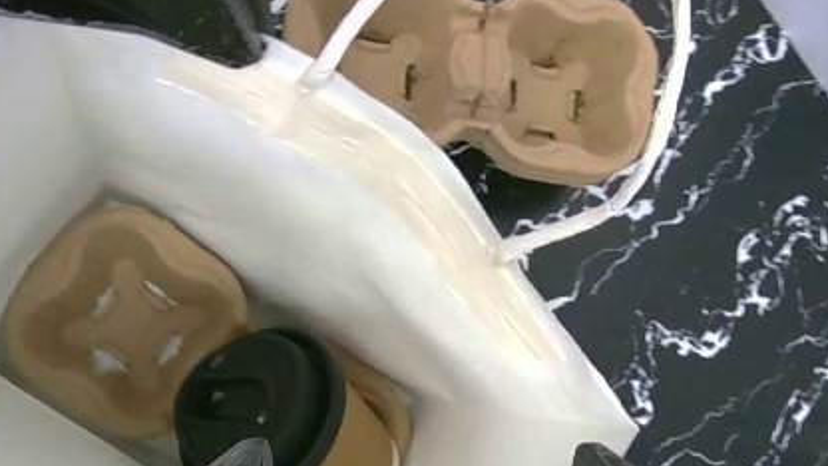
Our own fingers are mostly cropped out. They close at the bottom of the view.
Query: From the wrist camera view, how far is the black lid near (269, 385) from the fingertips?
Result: That's about 0.218 m.
